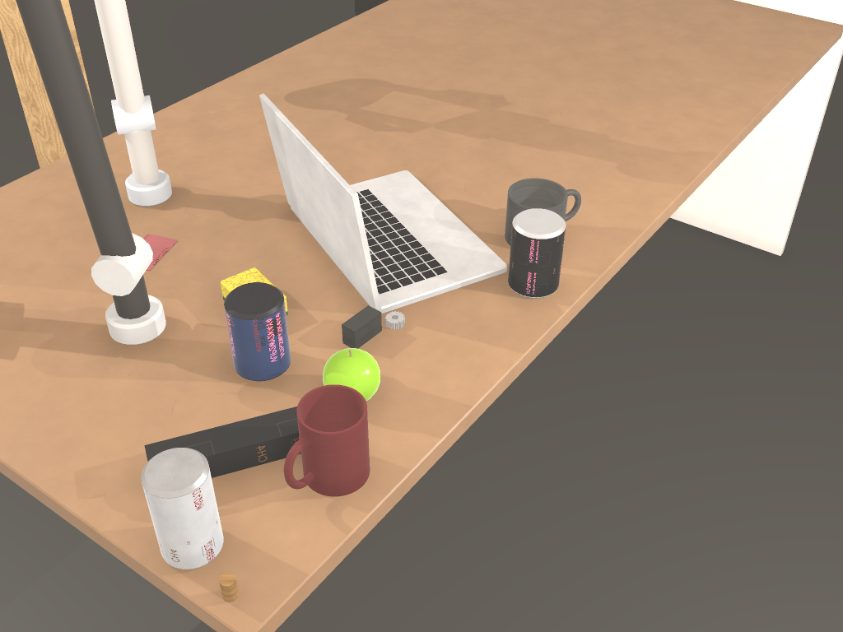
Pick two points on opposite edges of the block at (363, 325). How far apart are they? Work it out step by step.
Actual size: about 6.3 cm
Opposite edges: (343, 341), (380, 313)
Apparent size = sqrt((380 - 343)^2 + (341 - 313)^2) = 46 px
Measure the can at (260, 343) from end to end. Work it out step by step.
Actual size: about 12.4 cm
Opposite edges: (251, 283), (266, 379)
Apparent size = sqrt((266 - 251)^2 + (379 - 283)^2) = 97 px
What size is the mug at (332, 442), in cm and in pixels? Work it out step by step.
Actual size: about 12.4 cm
Opposite edges: (321, 493), (345, 386)
Apparent size = sqrt((345 - 321)^2 + (493 - 386)^2) = 110 px
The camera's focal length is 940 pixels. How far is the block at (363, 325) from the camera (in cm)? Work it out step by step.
Distance = focal length * actual size / apparent size = 940 * 6.3 / 46 = 128.7 cm
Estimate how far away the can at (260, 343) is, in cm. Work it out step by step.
Distance = focal length * actual size / apparent size = 940 * 12.4 / 97 = 120.2 cm
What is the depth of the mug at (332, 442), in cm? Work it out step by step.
Distance = focal length * actual size / apparent size = 940 * 12.4 / 110 = 106.0 cm
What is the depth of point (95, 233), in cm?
117.1
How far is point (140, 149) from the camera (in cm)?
147.8
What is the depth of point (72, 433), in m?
1.13
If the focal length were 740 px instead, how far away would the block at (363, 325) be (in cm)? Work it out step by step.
Distance = focal length * actual size / apparent size = 740 * 6.3 / 46 = 101.3 cm
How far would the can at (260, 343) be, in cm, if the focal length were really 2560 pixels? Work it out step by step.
Distance = focal length * actual size / apparent size = 2560 * 12.4 / 97 = 327.3 cm
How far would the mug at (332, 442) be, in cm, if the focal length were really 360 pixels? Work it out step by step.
Distance = focal length * actual size / apparent size = 360 * 12.4 / 110 = 40.6 cm
